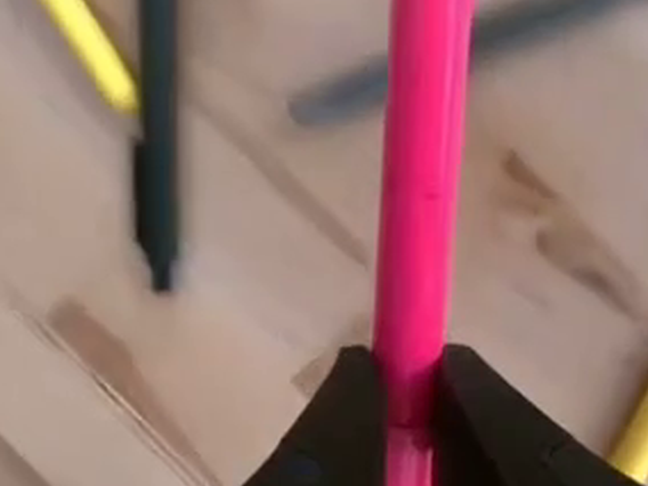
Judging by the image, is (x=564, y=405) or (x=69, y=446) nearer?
(x=564, y=405)

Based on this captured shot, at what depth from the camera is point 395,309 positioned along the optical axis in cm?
9.5

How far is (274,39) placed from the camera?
0.186m

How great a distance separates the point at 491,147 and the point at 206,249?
0.266 feet

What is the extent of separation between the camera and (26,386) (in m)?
0.230

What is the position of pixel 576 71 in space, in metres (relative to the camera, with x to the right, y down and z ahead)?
(0.058, -0.040, 0.171)

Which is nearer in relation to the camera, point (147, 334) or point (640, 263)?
point (640, 263)

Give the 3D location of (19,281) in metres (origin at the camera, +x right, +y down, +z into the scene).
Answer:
(-0.092, 0.012, 0.222)

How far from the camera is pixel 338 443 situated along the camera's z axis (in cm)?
7.2

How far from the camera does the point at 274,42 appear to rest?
18.6 cm

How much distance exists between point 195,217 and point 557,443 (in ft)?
0.479

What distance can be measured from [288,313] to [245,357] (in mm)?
19

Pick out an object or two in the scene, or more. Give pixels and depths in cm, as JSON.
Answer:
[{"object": "pink pen", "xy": [432, 62], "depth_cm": 8.6}]

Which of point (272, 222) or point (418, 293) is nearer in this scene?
point (418, 293)

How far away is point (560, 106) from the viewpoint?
0.570 feet

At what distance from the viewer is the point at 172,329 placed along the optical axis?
0.213 metres

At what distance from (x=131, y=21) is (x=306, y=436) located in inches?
5.94

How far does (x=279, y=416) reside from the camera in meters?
0.211
